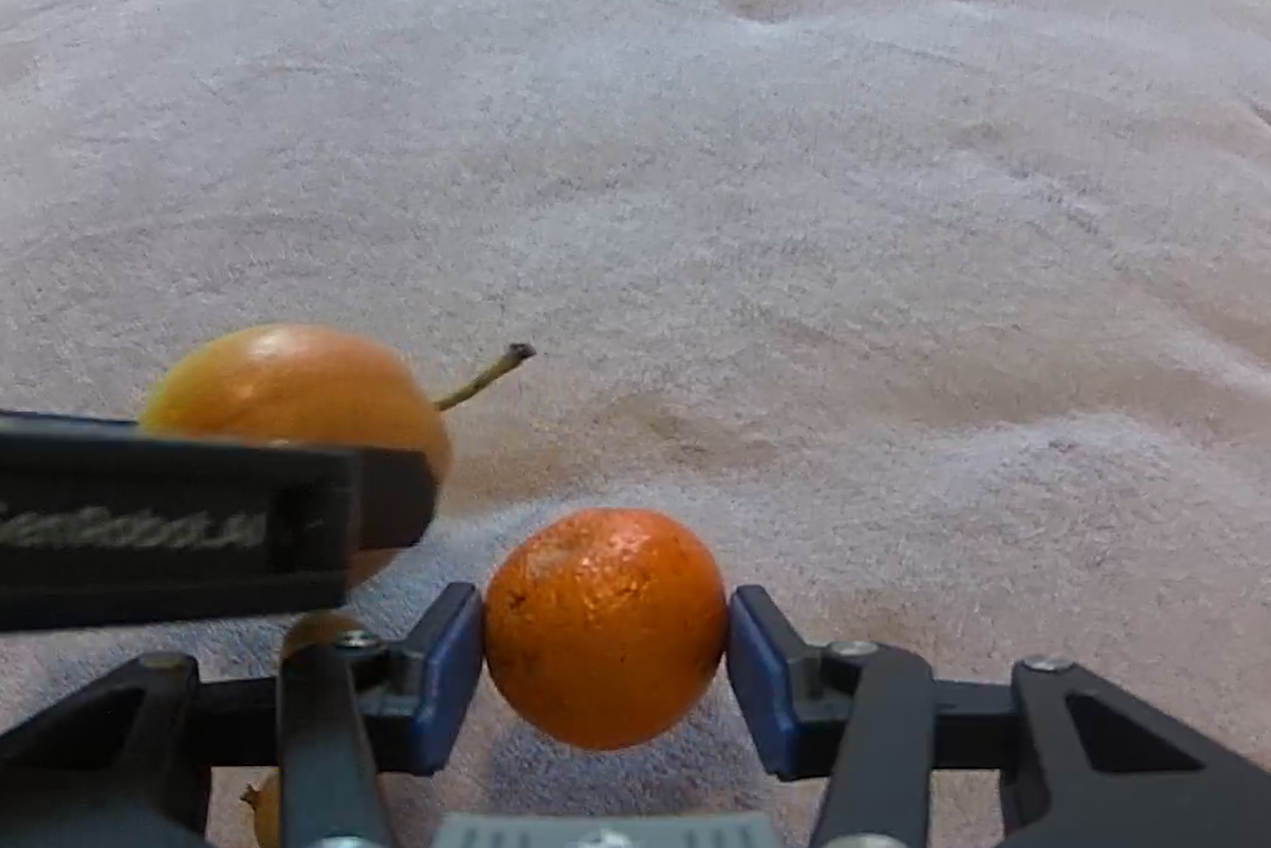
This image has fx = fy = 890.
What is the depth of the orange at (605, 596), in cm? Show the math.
True span ≈ 3.9 cm
Edge pixels: (605, 509), (605, 750)
Span in pixels = 750 - 509 = 241 px
Distance = focal length × true span / span in pixels = 890 × 3.9 / 241 = 14.4 cm
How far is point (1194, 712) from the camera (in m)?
0.17
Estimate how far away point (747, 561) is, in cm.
21.1
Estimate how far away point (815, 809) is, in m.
0.17
